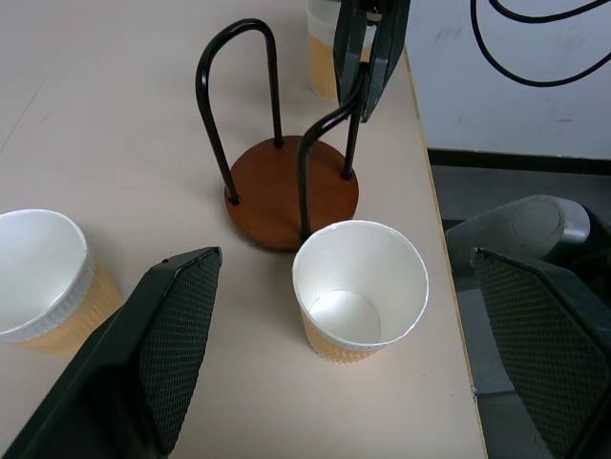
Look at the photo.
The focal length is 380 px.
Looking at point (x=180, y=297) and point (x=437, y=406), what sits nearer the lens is point (x=180, y=297).
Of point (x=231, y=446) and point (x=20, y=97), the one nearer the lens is point (x=231, y=446).
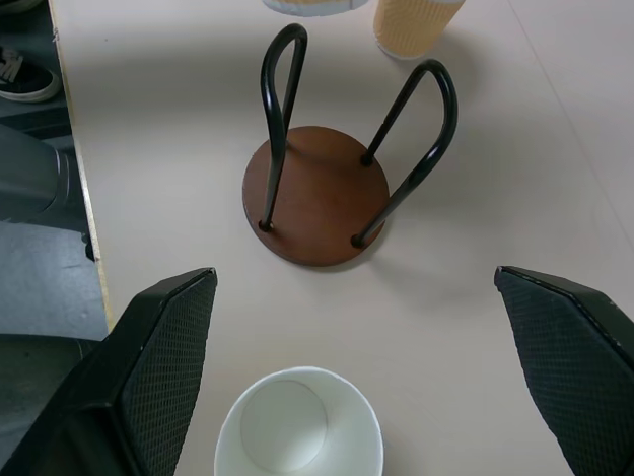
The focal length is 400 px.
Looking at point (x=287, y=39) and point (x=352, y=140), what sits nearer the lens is point (x=287, y=39).
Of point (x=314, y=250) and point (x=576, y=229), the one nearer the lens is point (x=314, y=250).
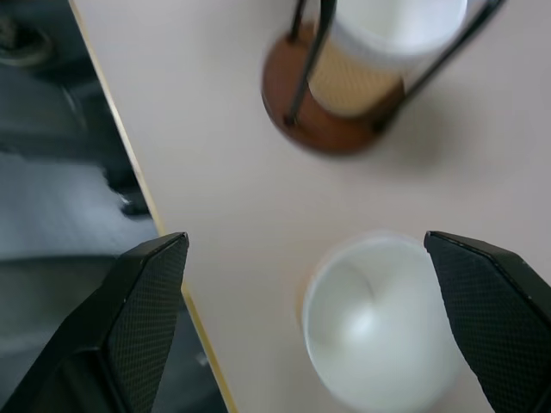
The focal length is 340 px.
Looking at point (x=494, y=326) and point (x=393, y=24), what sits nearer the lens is point (x=494, y=326).
